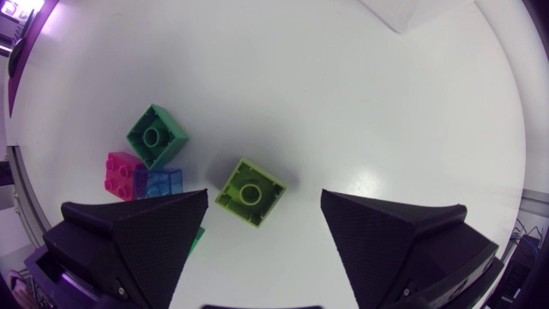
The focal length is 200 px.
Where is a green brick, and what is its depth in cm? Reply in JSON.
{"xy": [252, 191], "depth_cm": 12.0}
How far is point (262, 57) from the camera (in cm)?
13.4
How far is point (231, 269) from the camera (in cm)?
13.4
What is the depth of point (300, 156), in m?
0.14
